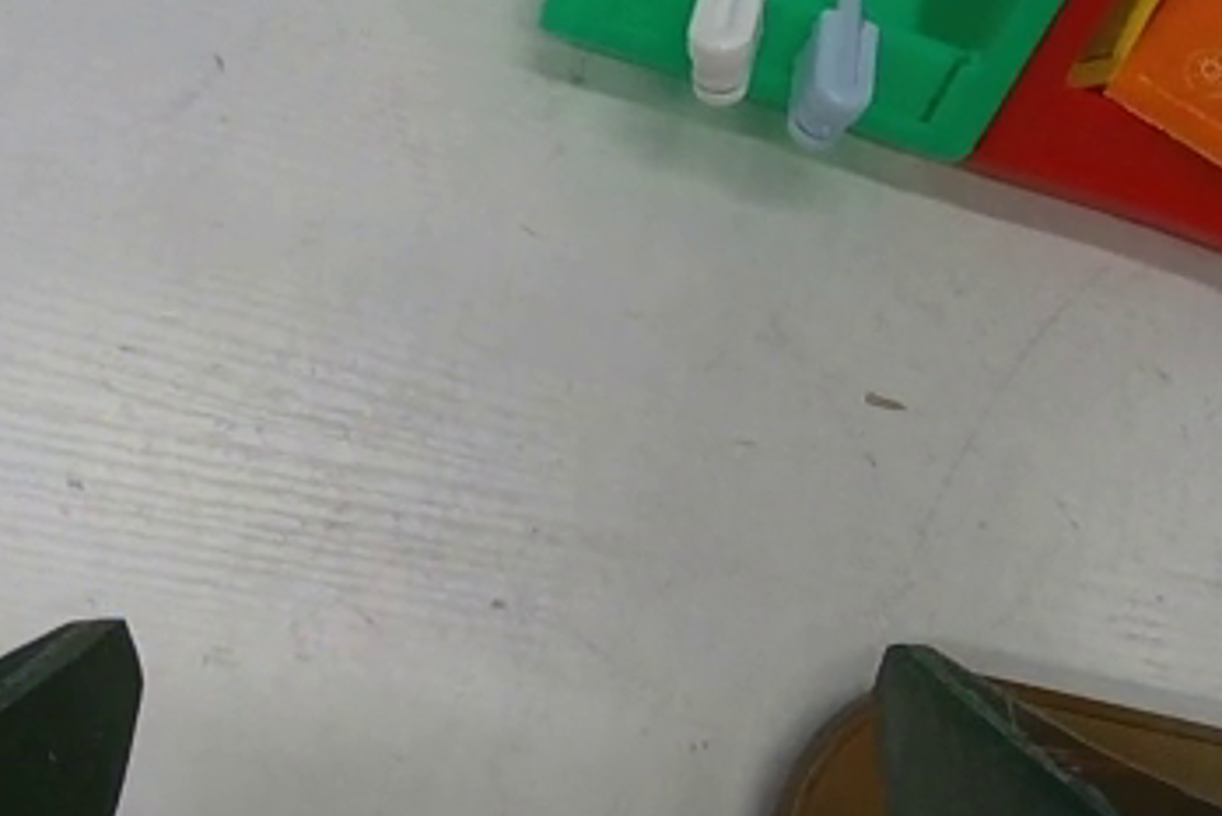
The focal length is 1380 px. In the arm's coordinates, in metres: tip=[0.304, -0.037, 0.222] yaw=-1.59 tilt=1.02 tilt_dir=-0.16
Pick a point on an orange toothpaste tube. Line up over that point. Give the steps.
Orange toothpaste tube: at (1202, 71)
Going straight down, the gripper lands at: (354, 664)
Offset right in the image ≈ 0.215 m
Offset up in the image ≈ 0.160 m
Image right, in the arm's axes = (cos(yaw), sin(yaw)) = (cos(-1.59), sin(-1.59)) = (-0.019, -1.000)
Image up, in the arm's axes = (-sin(yaw), cos(yaw)) = (1.000, -0.019)
Move = offset right * image right + offset up * image up = 0.215 * (-0.019, -1.000) + 0.160 * (1.000, -0.019) = (0.156, -0.218) m
New position = tip + move = (0.304, -0.037) + (0.156, -0.218) = (0.460, -0.255) m
Length of the move = sqrt(0.156^2 + (-0.218)^2) = 0.268 m
Lined up before the move (within 0.02 m)? 0.268 >= 0.02, so no
